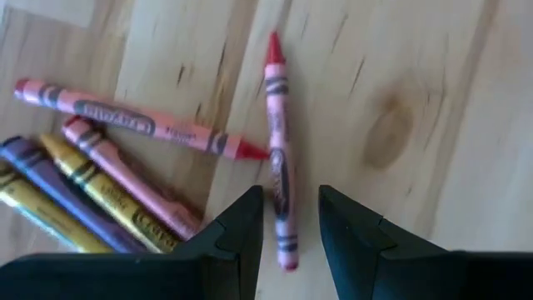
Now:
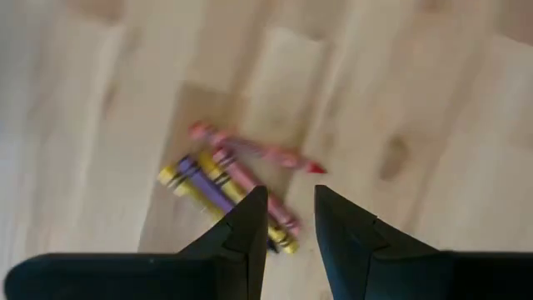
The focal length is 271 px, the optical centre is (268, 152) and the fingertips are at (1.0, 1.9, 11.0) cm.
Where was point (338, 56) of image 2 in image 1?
out of view
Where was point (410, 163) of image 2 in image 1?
[414, 138]
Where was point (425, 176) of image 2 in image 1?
[438, 156]
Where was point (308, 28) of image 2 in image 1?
out of view
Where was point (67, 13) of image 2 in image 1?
out of view
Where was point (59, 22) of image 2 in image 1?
out of view
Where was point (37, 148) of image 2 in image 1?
out of view
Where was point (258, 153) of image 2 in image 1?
[147, 128]
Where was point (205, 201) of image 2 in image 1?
[58, 214]
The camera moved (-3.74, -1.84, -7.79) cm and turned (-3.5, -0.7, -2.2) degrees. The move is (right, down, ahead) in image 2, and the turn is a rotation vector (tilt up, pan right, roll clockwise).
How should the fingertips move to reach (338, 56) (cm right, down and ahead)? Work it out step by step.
Same point in image 1: out of view, so can't triangulate
Estimated depth ≈ 17.5 cm
Right of the camera = (x − centre x) × depth / focal length = (338 − 268) × 17.5 / 271 = 4.5 cm
Down from the camera = (y − centre y) × depth / focal length = (56 − 152) × 17.5 / 271 = -6.2 cm
From the fingertips = (right, down, depth) − fingertips = (4.5, -6.2, 17.5) − (1.0, 1.9, 11.0) = (3.5, -8.1, 6.5) cm
Would the fingertips close on that exact spot? no
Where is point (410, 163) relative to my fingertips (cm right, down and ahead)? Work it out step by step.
Same point in image 1: (414, 138)
Lens distortion: small
With the camera's turn undone = (414, 138) rotated by (3.5, 0.7, 2.2) degrees = (420, 127)
Parallax in y = 127 − 163 = -36 px
Pixels from centre = 127 − 152 = -25 px
Depth = (focal length × move down − pixels from centre × move ahead) / parallax = (271 × (-1.84) − (-25) × (-7.79)) / (-36) = (-498.64 − 194.75) / (-36) = -693.39 / (-36) = 19.3 cm
Right of the camera ≈ 10.3 cm
Down from the camera ≈ 0.8 cm
From the fingertips = (right, down, depth) − fingertips = (10.3, 0.8, 19.3) − (1.0, 1.9, 11.0) = (9.3, -1.1, 8.3) cm
Would the fingertips close on that exact spot? no
